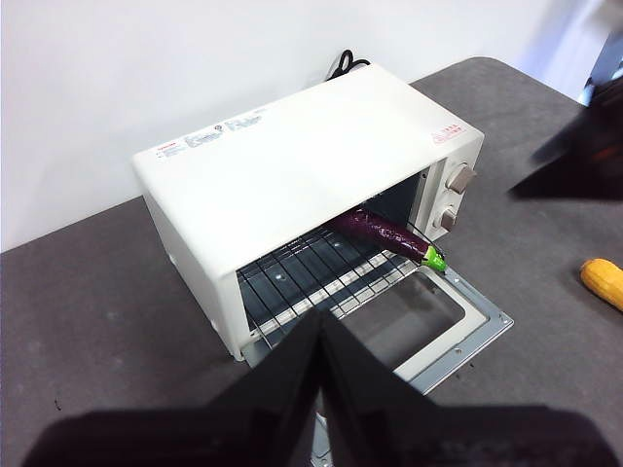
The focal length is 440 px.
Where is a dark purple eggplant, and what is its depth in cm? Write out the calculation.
Position in the image: (384, 233)
Endpoints: (384, 249), (394, 223)
Span in pixels = sqrt((394 - 384)^2 + (249 - 223)^2) = 28 px
Physical span: about 3.5 cm
Distance from the camera = focal length * physical span / span in pixels = 440 * 3.5 / 28 = 55.0 cm
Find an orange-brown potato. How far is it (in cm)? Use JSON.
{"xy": [604, 282], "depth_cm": 59.7}
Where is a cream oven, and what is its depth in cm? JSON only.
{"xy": [293, 157], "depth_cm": 49.7}
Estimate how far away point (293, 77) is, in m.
0.786
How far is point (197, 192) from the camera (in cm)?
46.1
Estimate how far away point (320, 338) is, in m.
0.110
